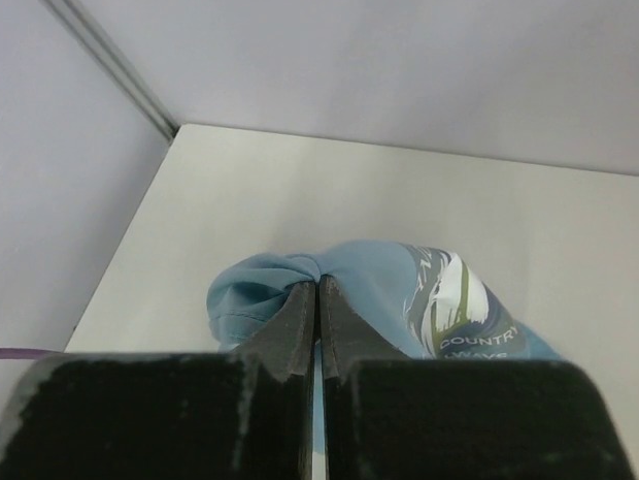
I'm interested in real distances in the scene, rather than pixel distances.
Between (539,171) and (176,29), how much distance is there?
21.50 inches

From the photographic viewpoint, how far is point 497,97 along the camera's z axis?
49.2 centimetres

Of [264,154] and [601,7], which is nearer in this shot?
[601,7]

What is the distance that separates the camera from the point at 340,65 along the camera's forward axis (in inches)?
20.63

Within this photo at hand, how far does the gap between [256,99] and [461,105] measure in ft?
1.042

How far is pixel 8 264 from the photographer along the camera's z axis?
58.5 centimetres

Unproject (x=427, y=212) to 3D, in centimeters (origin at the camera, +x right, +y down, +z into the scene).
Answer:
(15.6, -4.0, 58.3)

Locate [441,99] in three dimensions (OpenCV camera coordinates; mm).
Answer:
(160, -183, 524)

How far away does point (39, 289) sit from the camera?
636 mm

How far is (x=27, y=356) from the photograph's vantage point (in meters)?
0.628

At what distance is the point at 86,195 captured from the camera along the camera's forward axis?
2.229 feet

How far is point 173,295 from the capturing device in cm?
62.3

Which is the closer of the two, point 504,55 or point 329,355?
point 329,355

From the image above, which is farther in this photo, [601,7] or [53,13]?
[53,13]

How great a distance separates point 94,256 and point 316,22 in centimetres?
54.9

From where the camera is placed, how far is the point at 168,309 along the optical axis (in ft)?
2.017

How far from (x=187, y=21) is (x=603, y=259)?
62.2 centimetres

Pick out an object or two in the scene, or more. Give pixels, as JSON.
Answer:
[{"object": "blue t-shirt", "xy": [399, 288]}]
